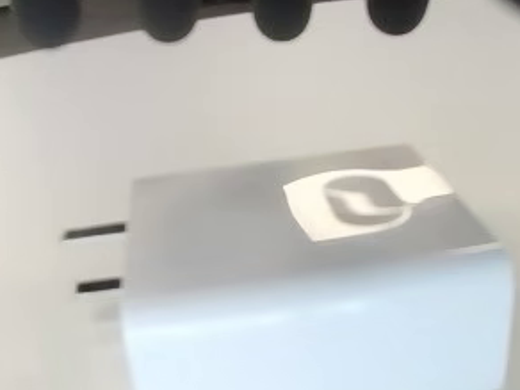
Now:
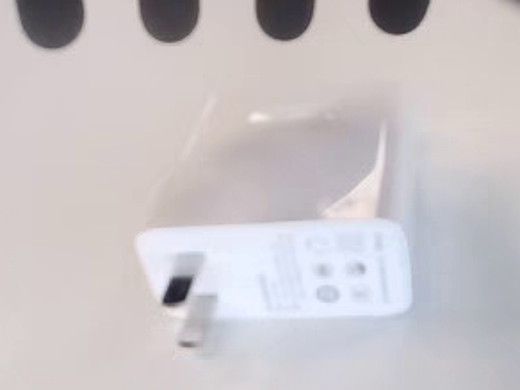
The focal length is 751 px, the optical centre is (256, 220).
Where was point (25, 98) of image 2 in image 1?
[60, 173]
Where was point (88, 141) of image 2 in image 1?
[74, 254]
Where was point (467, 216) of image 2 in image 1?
out of view
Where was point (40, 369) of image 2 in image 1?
out of view
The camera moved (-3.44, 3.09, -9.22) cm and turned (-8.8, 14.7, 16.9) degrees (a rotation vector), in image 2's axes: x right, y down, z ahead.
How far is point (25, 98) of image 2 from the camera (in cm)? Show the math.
In image 1: (60, 173)
Lens distortion: too large to triangulate
Depth by eye ~ 31.8 cm
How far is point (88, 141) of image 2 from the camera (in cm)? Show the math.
In image 1: (74, 254)
Lens distortion: small
Without the rotation = (74, 254) rotated by (8.8, -14.7, -16.9) degrees = (-143, 224)
Disparity in x = -143 - 88 = -231 px
Pixels from centre = -143 - 256 = -399 px
Depth = (focal length * move right - pixels from centre * move ahead) / disparity = (751 * (-3.44) - (-399) * (-9.22)) / (-231) = (-2583.44 - 3678.78) / (-231) = -6262.22 / (-231) = 27.1 cm
